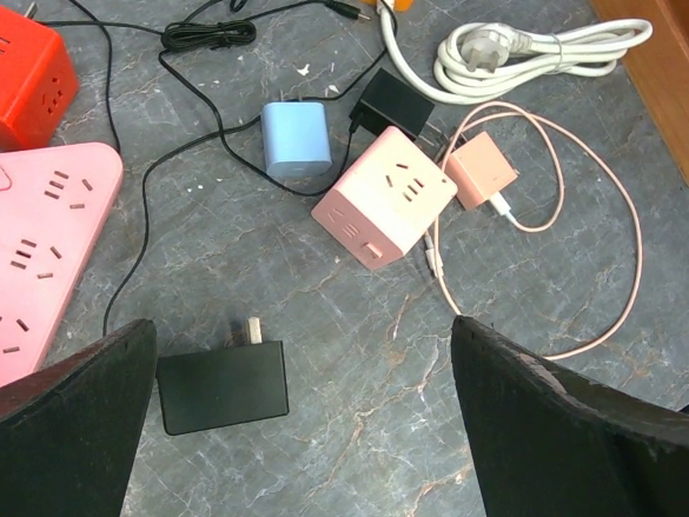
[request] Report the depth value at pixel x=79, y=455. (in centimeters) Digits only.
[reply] 9.4
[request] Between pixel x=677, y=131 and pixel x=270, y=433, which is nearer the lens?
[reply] pixel x=270, y=433
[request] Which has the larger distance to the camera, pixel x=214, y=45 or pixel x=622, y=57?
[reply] pixel x=622, y=57
